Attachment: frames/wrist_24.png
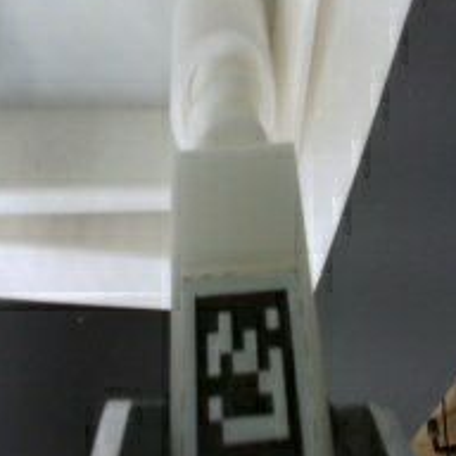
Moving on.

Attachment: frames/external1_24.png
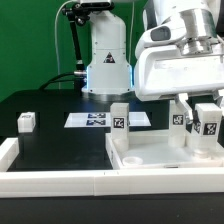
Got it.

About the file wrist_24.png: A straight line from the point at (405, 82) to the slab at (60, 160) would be 135 millimeters long.
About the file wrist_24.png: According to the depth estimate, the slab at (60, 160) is 134 millimeters from the camera.
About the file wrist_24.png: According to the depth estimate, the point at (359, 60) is 114 millimeters from the camera.
